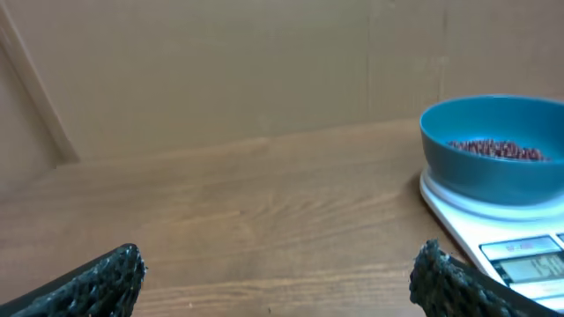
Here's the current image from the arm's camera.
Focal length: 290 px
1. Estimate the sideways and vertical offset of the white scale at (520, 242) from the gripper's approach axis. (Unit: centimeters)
Right by 22.0 centimeters, then down by 11.3 centimeters
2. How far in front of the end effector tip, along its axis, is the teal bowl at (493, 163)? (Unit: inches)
6.1 inches
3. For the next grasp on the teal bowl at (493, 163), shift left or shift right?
Right
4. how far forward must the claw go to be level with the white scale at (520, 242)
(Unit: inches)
5.2 inches
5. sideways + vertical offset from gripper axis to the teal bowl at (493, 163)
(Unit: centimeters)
Right by 18.9 centimeters, then down by 4.3 centimeters
